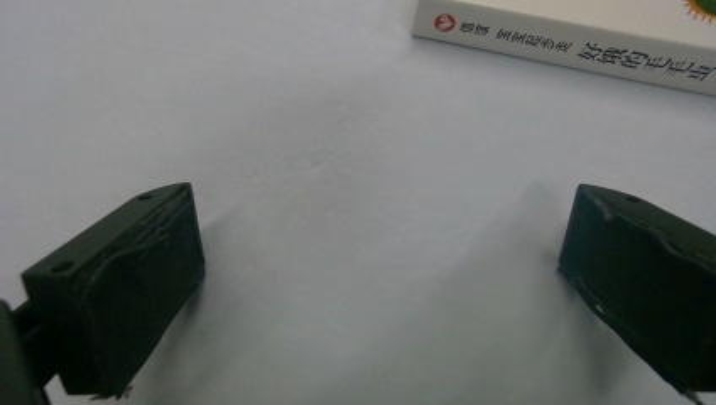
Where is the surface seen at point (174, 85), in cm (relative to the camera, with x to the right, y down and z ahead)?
(-6.0, -3.8, 11.9)

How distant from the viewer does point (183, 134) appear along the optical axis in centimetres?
11.1

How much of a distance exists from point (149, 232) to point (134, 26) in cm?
10.0

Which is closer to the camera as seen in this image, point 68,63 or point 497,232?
point 497,232

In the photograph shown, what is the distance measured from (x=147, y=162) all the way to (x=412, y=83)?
86mm

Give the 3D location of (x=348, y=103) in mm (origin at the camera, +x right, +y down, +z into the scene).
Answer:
(-3, -32, 117)

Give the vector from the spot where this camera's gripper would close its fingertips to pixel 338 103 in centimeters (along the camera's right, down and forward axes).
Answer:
(-1.6, -3.9, 0.3)

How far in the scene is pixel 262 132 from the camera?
0.11 meters

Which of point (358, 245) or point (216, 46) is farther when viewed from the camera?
point (216, 46)

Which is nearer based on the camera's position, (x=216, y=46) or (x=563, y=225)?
(x=563, y=225)

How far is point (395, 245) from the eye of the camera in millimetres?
99

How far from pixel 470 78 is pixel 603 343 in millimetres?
86

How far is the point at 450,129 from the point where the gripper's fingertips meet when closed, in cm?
3.6

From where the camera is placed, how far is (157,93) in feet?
0.38

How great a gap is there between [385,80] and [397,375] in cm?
8.8

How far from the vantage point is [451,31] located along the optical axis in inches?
4.84

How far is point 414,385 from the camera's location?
0.281ft

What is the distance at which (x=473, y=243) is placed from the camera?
100mm

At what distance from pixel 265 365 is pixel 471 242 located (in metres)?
0.06

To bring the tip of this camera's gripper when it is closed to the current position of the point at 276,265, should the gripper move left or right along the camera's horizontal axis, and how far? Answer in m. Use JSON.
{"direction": "left", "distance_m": 0.031}

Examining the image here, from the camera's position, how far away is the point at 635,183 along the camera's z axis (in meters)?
0.11

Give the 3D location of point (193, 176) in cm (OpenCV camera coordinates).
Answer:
(-4.8, -0.8, 10.6)

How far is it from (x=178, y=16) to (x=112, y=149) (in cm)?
5.6

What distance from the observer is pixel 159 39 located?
0.13 meters

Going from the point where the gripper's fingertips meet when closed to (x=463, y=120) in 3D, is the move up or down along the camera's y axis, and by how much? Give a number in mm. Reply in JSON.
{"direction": "up", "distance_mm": 33}
